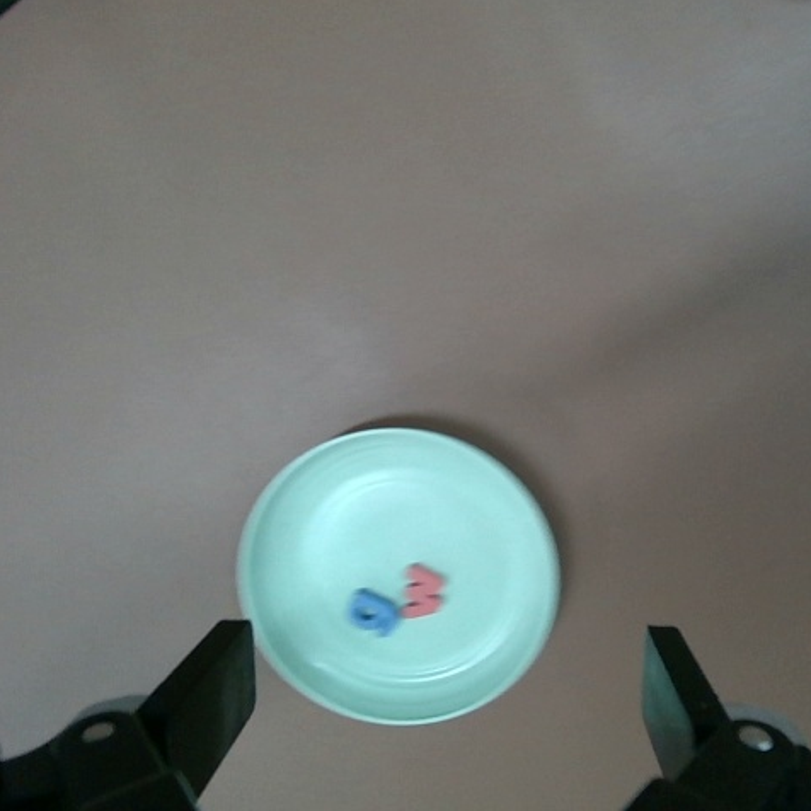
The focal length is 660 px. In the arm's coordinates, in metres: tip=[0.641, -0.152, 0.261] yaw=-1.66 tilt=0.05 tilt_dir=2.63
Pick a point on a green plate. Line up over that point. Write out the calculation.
Green plate: at (336, 523)
Where the gripper would land: (483, 459)
Error right in the picture ~ -0.097 m
Error up in the picture ~ -0.045 m
Picture right, in the arm's axes = (cos(yaw), sin(yaw)) = (cos(-1.66), sin(-1.66)) = (-0.089, -0.996)
Picture up, in the arm's axes = (-sin(yaw), cos(yaw)) = (0.996, -0.089)
Move = error right * picture right + error up * picture up = -0.097 * (-0.089, -0.996) + (-0.045) * (0.996, -0.089) = (-0.036, 0.101) m
Goal = tip + move = (0.641, -0.152) + (-0.036, 0.101) = (0.605, -0.051) m
Length of the move = sqrt((-0.036)**2 + 0.101**2) = 0.107 m
Lined up before moving (within 0.02 m)? 0.107 >= 0.02, so no
